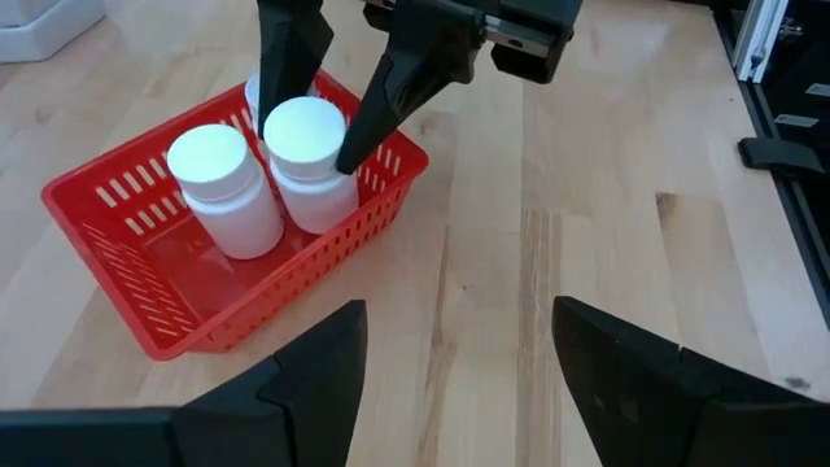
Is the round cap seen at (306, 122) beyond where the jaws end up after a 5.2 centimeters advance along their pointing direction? yep
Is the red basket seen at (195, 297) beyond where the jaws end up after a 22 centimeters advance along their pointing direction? nope
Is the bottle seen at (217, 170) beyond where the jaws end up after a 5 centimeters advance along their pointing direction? yep
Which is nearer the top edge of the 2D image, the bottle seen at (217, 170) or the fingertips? the bottle seen at (217, 170)
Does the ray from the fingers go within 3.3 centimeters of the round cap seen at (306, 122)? nope
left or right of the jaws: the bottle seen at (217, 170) left
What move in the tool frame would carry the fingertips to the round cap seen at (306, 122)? left: 6.0 centimeters, up: 4.0 centimeters, forward: 9.5 centimeters
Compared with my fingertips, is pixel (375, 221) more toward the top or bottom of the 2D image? top
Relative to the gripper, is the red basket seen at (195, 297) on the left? yep
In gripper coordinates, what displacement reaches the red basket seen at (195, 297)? left: 13.3 centimeters, down: 5.3 centimeters, forward: 10.7 centimeters
